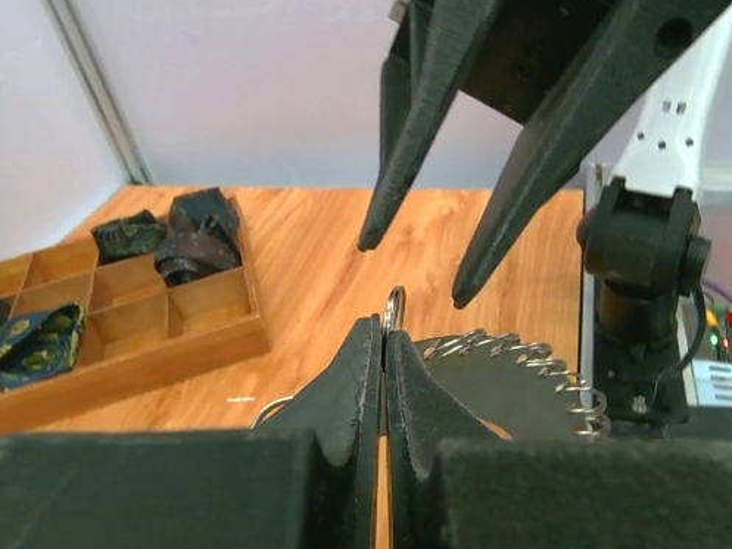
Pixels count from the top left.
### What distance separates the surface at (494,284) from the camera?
60.2 cm

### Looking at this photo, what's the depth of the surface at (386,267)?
65.7 cm

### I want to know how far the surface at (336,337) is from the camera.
57.9 cm

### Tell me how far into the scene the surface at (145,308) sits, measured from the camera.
61.0 cm

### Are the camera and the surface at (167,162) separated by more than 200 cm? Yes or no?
No

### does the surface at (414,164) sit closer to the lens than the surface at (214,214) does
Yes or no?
Yes

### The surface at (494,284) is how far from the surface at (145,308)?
36.7 cm

